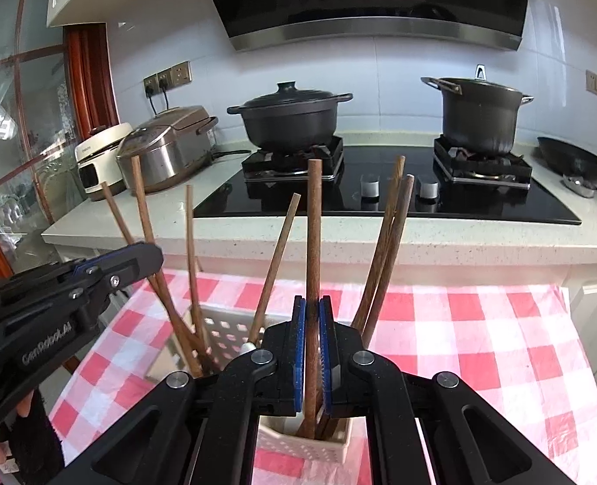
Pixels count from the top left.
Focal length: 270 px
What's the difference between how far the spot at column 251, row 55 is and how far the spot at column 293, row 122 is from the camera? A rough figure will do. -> Approximately 0.24 m.
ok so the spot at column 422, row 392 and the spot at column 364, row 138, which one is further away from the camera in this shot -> The farther one is the spot at column 364, row 138.
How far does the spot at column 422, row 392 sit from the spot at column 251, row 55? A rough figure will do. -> My estimate is 1.00 m.
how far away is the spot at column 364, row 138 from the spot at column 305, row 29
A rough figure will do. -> 0.41 m
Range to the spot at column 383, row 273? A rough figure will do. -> Close to 0.15 m.
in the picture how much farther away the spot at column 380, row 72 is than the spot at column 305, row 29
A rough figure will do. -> Around 0.10 m deeper.
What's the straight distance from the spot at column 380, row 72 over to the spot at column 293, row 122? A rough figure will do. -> About 0.44 m.
